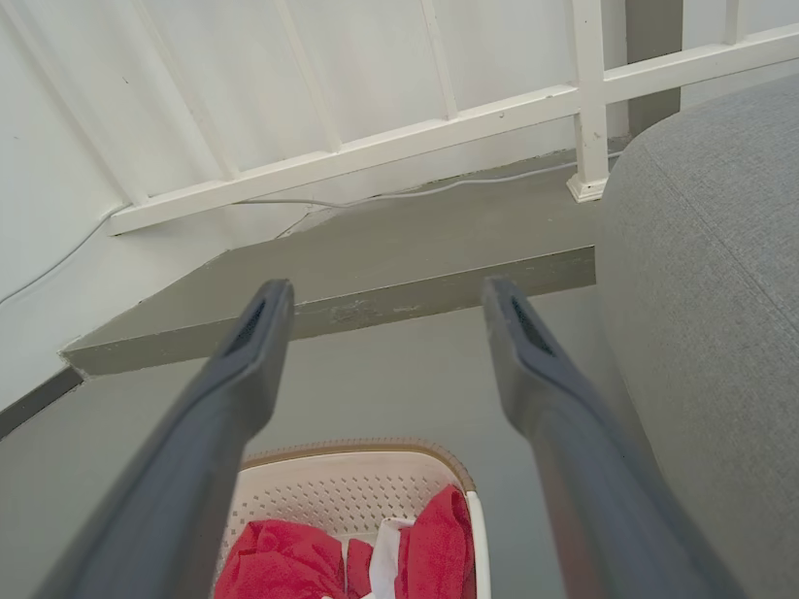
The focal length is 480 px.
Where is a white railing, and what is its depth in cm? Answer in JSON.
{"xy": [584, 99], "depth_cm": 69.1}
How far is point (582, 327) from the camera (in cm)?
65.5
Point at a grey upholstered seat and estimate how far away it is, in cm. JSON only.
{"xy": [795, 245], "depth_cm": 24.3}
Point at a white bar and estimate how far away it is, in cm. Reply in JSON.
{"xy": [546, 104], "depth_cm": 70.0}
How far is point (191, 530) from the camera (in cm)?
6.2
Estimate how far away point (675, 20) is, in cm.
78.1
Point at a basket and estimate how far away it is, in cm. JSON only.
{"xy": [338, 485], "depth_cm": 48.3}
